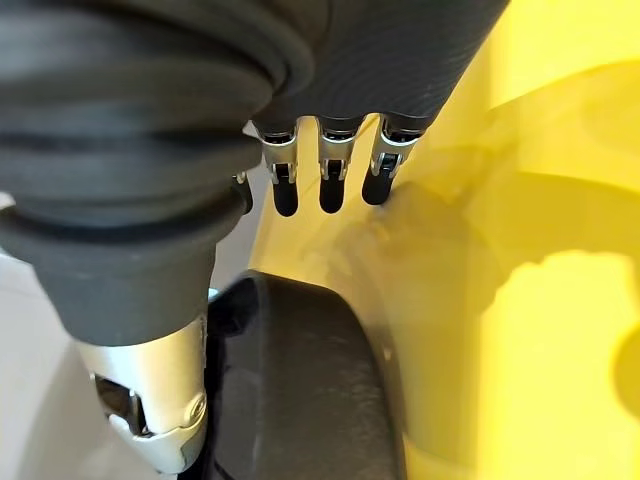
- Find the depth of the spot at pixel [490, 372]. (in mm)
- Approx. 99 mm.
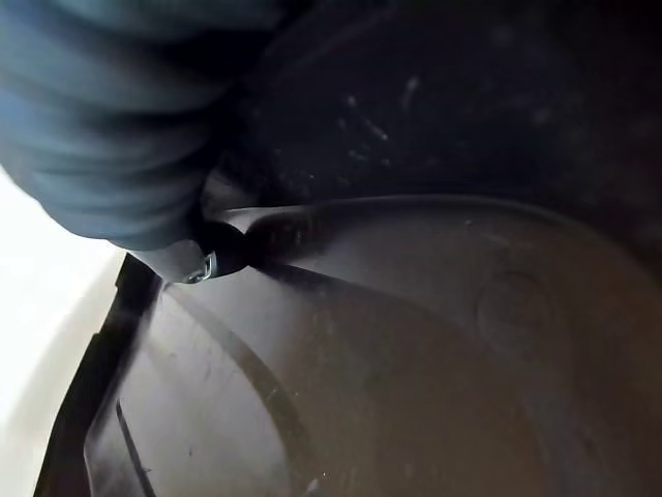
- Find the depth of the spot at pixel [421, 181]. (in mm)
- Approx. 99 mm.
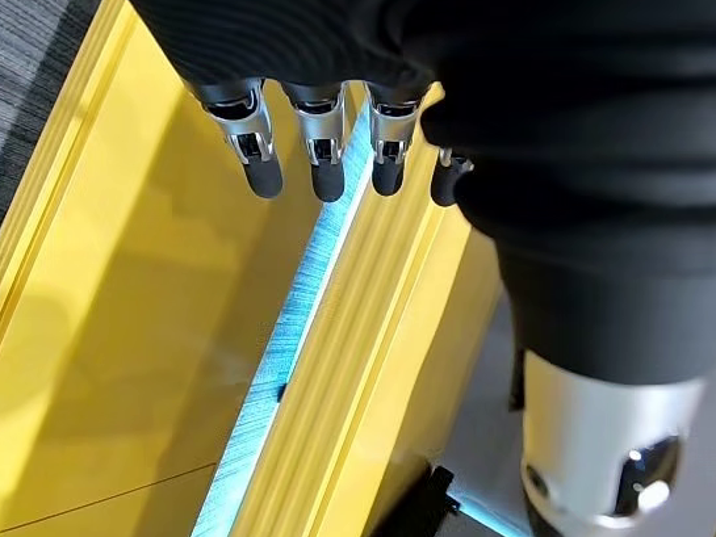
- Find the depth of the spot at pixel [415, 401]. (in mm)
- Approx. 267 mm.
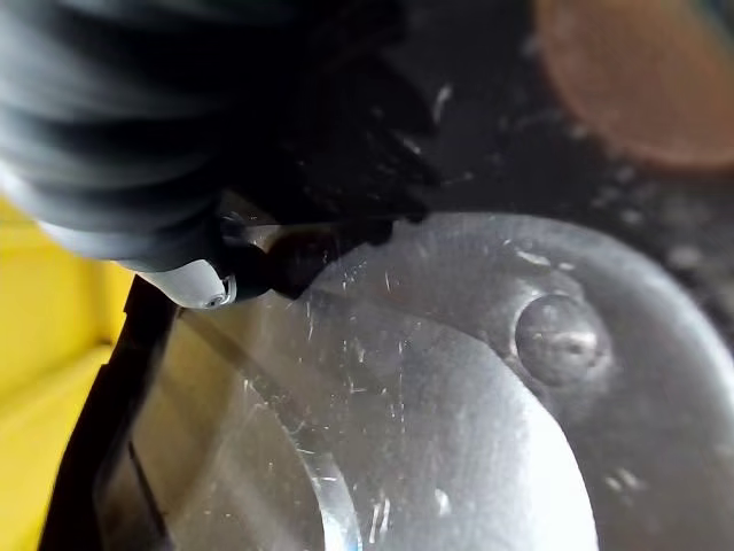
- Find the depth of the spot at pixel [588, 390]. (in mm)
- Approx. 69 mm.
